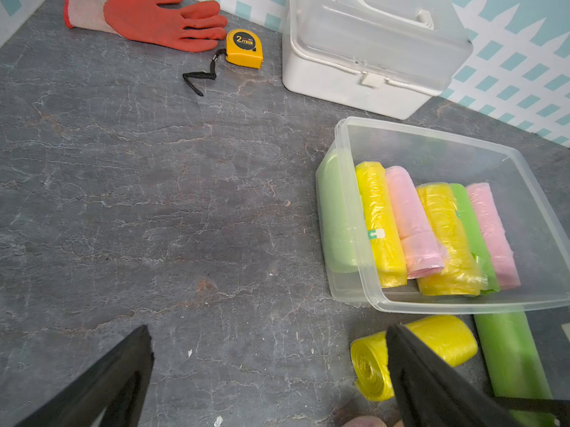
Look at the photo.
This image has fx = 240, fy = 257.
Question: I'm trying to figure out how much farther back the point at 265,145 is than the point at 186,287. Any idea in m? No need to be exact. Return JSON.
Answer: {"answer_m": 0.10}

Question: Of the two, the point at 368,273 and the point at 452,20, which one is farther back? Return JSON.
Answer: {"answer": "point at 452,20"}

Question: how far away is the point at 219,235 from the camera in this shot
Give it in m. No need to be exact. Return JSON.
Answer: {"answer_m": 0.27}

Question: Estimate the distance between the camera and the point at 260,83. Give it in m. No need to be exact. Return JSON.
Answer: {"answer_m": 0.38}

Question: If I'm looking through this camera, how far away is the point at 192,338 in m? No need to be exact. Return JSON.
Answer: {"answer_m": 0.23}

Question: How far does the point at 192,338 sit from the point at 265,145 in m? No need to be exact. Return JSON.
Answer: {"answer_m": 0.24}

